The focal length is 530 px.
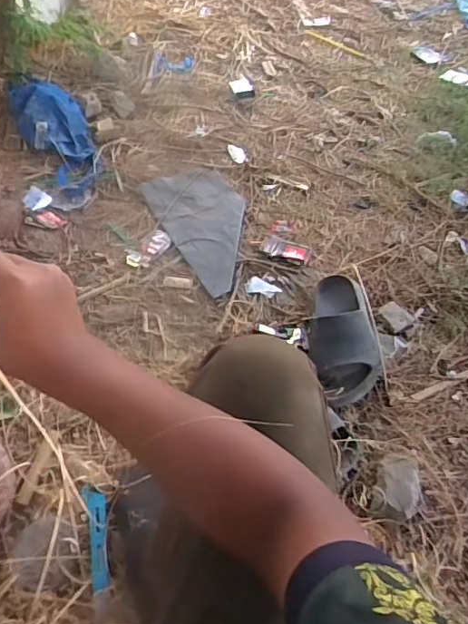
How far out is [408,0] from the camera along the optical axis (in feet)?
5.850

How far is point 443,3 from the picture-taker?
1751 millimetres

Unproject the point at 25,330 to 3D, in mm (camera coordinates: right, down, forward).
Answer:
(-163, 12, 418)

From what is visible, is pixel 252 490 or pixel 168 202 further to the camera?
pixel 168 202

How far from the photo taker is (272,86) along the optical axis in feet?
5.070

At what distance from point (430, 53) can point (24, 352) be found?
1629 millimetres

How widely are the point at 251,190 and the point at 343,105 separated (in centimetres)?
42.2

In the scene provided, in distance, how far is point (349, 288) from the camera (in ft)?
3.404

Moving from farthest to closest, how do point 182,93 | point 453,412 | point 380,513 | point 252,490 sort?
point 182,93 > point 453,412 > point 380,513 > point 252,490

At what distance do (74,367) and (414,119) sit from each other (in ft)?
4.164

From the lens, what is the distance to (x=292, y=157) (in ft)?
4.363

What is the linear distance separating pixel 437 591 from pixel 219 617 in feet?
1.480

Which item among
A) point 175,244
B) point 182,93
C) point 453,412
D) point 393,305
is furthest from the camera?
point 182,93

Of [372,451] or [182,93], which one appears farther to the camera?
[182,93]

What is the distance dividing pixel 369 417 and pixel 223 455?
0.607 metres

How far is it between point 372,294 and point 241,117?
0.674m

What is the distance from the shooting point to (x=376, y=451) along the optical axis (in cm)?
89.0

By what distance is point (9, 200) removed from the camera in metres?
1.237

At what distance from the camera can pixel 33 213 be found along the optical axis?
120.7 cm

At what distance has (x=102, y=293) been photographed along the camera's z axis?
1.114 m

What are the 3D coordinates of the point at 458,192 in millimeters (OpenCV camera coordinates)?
(515, -279, 1215)

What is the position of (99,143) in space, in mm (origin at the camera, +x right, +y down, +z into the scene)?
(-354, -445, 1357)
